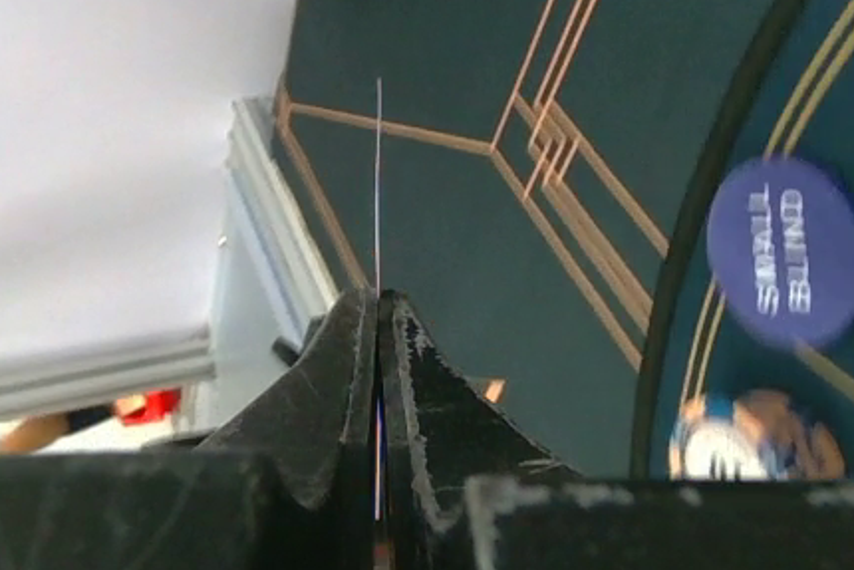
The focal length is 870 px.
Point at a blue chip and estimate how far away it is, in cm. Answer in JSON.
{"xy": [783, 231], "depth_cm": 21.4}
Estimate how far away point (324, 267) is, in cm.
54.0
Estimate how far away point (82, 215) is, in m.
0.67
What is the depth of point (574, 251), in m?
0.30
